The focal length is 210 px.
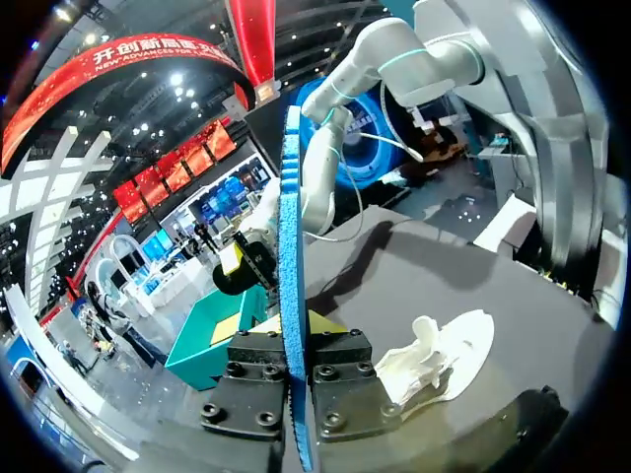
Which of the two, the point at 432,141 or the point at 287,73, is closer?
the point at 432,141

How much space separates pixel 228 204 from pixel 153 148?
3432 millimetres

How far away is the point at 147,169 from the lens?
529.0 cm

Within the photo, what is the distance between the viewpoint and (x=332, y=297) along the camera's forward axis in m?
0.596

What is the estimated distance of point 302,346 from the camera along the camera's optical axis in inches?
2.76

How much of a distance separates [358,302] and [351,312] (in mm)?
38

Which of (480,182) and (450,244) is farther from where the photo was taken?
(480,182)

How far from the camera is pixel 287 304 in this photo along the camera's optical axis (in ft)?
0.235

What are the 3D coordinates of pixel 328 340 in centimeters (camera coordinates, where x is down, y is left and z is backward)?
(4.3, -0.8, -7.8)

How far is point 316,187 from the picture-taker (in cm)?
50.4

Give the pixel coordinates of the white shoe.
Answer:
[440,353]

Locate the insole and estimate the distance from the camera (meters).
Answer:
[288,237], 0.076 meters

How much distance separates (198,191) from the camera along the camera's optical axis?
19.753 feet

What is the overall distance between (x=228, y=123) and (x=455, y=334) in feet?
24.175

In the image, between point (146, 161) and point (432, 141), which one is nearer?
point (432, 141)

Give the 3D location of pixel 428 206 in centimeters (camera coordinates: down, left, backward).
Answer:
(-36.1, -146.7, -224.6)

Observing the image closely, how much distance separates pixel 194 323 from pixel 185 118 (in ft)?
22.297

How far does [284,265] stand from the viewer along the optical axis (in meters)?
0.075

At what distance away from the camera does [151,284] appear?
446.0cm
